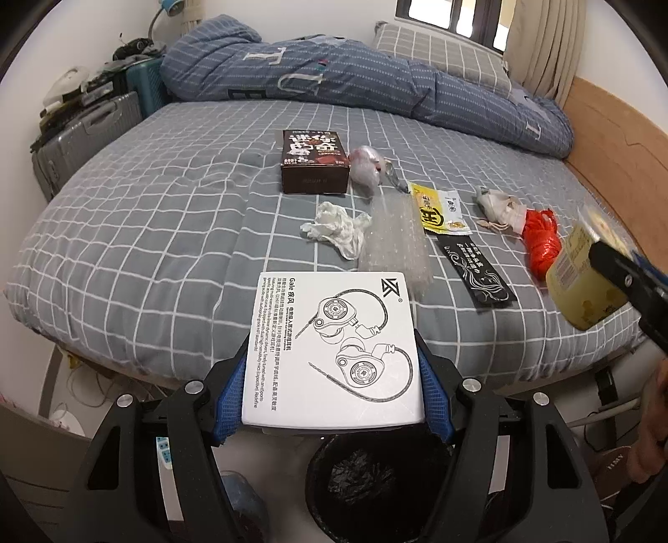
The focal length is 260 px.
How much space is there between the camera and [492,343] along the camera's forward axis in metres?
0.225

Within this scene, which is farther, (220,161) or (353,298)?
(220,161)

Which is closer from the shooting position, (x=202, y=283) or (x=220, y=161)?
(x=202, y=283)

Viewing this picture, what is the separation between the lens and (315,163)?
11.98 inches

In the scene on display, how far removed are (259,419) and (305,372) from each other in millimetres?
25

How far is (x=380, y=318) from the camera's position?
0.342ft

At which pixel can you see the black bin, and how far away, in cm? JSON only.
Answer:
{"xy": [367, 484], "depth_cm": 48.2}

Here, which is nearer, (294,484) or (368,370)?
(368,370)

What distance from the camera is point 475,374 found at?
226 mm

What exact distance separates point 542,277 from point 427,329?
214mm

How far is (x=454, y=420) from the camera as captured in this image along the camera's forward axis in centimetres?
6.2

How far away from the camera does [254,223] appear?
28.2 centimetres

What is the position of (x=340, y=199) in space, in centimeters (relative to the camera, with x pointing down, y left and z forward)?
(-10.3, -1.2, 34.1)

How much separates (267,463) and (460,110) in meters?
1.244

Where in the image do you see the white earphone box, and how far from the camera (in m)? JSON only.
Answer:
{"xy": [334, 342], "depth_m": 0.098}

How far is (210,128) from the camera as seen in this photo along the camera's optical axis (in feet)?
1.757

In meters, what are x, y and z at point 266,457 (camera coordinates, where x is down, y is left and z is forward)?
(0.467, 0.167, 0.521)

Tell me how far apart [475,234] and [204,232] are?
366mm

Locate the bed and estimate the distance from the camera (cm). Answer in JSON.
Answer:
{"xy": [167, 217], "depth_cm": 28.3}

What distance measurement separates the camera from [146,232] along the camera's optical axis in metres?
0.262
